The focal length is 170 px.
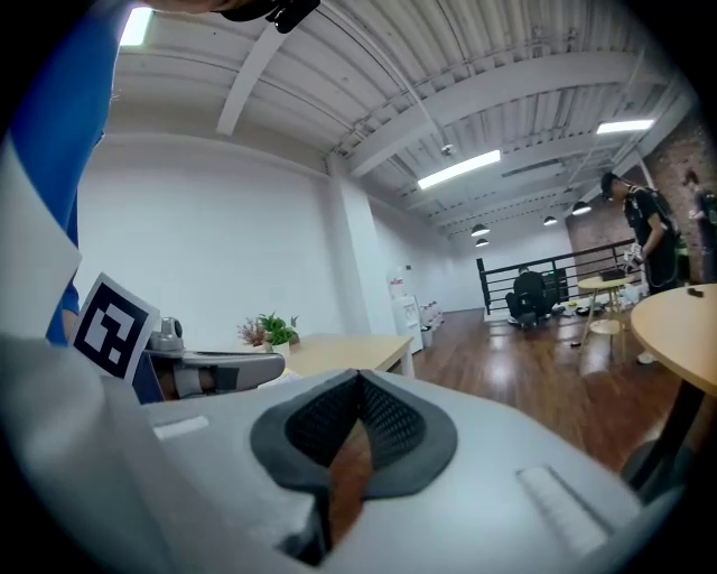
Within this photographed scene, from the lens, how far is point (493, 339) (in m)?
2.026

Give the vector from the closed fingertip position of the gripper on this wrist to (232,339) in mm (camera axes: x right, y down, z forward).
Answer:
(-932, 335, 926)

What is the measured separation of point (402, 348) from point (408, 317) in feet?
5.275

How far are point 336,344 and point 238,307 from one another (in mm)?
806

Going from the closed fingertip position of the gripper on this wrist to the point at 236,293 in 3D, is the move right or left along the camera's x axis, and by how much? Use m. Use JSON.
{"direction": "left", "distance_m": 0.939}

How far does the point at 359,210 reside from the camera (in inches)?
80.85

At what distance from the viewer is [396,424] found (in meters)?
0.068

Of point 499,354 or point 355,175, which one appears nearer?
point 499,354

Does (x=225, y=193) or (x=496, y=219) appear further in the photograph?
(x=496, y=219)

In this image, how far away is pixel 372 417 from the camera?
3.38 inches

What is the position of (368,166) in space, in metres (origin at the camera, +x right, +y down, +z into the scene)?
(0.094, -1.568, 1.940)

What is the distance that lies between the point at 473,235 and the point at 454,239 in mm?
624

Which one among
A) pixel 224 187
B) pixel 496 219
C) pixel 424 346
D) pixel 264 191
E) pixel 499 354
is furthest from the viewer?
pixel 496 219

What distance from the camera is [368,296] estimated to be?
6.177 ft

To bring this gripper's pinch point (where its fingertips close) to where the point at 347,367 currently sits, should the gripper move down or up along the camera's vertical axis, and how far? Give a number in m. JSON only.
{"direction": "down", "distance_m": 0.290}

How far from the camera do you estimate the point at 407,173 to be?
2.623 m

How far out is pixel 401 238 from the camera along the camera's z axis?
3.315 m

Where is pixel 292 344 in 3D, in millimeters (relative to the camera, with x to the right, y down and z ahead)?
(-537, 464, 1244)

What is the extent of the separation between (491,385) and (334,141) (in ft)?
10.523

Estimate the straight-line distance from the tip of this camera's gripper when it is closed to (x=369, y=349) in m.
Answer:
0.792

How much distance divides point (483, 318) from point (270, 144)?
4.497 metres

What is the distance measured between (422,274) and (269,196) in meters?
3.377

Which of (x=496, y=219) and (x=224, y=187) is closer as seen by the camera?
(x=224, y=187)

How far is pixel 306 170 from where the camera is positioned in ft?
5.703

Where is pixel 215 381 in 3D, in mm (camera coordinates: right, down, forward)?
(-112, 73, 95)

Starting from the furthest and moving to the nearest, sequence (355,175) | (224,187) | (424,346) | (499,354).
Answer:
(424,346) → (355,175) → (499,354) → (224,187)

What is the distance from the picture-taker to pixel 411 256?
3.518 metres
